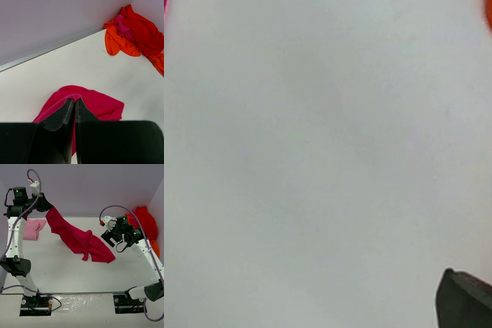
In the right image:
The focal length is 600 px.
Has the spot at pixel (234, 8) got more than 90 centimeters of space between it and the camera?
No
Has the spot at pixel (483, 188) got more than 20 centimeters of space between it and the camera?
Yes
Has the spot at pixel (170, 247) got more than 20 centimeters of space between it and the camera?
Yes
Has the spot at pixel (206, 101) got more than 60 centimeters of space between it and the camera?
No
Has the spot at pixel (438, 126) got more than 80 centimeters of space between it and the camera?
No
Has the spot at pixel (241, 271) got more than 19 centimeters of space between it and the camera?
Yes
